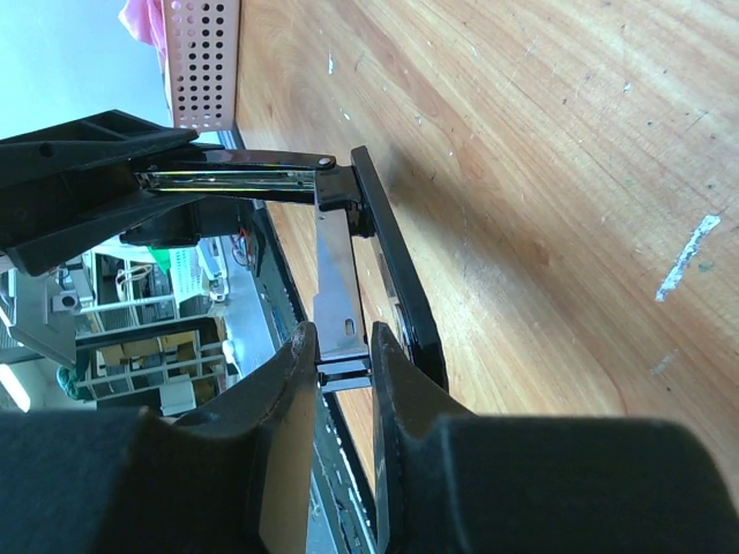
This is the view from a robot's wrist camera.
<question>depth from camera for the surface at (135,35)
A. 24 inches
B. 12 inches
C. 33 inches
D. 17 inches</question>
<answer>A</answer>
<question>Range to the surface at (162,349)?
A. 188 inches
B. 89 inches</question>
<answer>A</answer>
<question>From the camera, how far is the surface at (439,279)?
A. 9 inches
B. 29 inches
C. 16 inches
D. 54 inches</question>
<answer>A</answer>
<question>Can you tell how far the surface at (238,403) is from the camera?
A. 1 inch
B. 3 inches</question>
<answer>B</answer>
<question>What's the range from the camera to the surface at (307,328)?
A. 25 inches
B. 5 inches
C. 12 inches
D. 3 inches</question>
<answer>B</answer>
